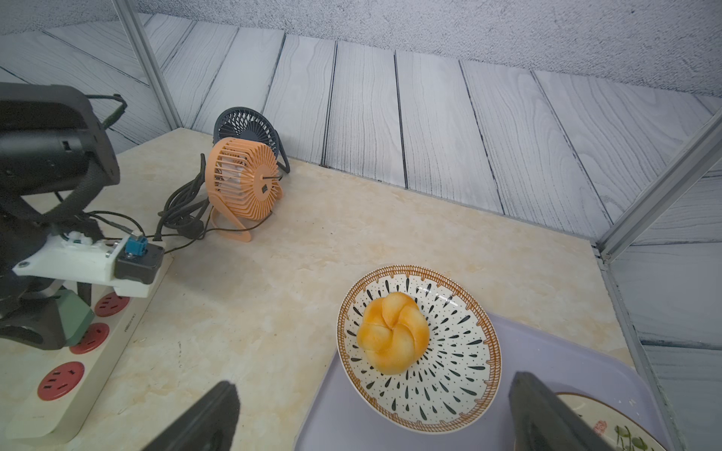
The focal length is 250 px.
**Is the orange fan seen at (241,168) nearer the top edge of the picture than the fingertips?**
Yes.

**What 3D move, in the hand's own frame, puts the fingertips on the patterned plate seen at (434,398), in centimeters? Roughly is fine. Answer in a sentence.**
The TCP reaches the patterned plate seen at (434,398) after a tool-frame translation of 8 centimeters to the right, 19 centimeters down and 12 centimeters forward.

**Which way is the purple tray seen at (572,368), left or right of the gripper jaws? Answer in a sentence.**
Relative to my fingers, the purple tray seen at (572,368) is on my right.

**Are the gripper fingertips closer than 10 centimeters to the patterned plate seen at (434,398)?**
no

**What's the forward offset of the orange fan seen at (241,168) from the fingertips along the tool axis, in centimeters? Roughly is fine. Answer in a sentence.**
In the gripper's forward direction, the gap from the tips to the orange fan seen at (241,168) measures 34 centimeters.

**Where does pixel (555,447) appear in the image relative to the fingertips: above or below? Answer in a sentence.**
Pixel (555,447) appears below the fingertips in the image.

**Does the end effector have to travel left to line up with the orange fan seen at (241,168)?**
yes

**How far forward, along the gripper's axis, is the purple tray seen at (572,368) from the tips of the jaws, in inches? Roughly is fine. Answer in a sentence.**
For the fingertips to be even with the purple tray seen at (572,368), the arm must advance 6 inches.

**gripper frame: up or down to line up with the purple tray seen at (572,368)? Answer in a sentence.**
For pointing at the purple tray seen at (572,368), the required vertical shift in the tool frame is down.

